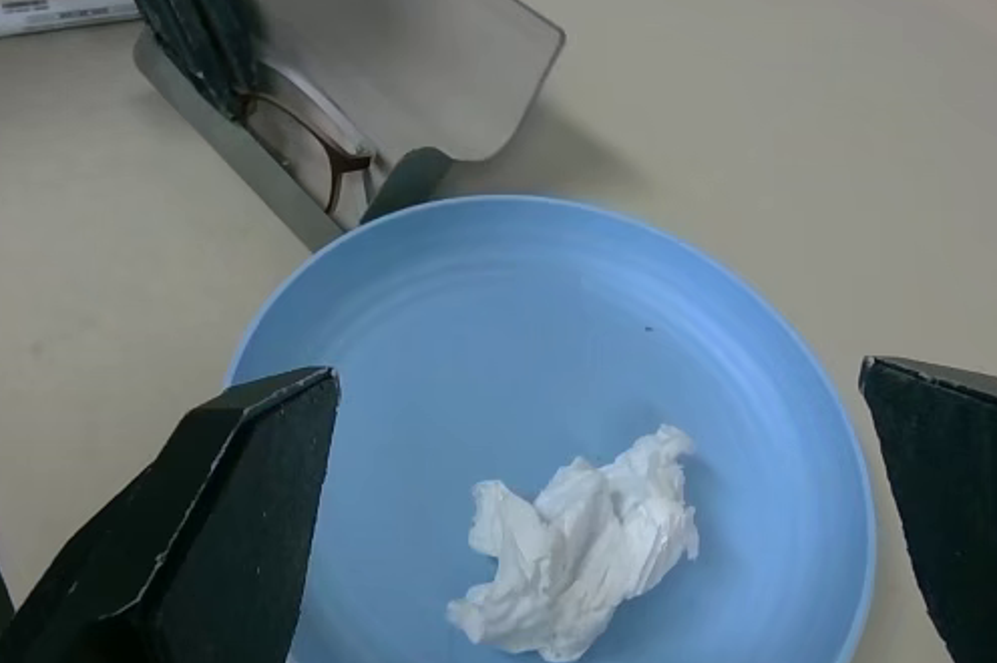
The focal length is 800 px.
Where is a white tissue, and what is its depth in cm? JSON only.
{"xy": [604, 533], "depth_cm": 20.7}
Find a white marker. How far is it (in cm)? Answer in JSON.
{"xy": [19, 17], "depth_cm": 36.3}
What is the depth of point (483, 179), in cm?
33.7
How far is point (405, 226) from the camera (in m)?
0.271
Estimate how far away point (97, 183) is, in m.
0.312
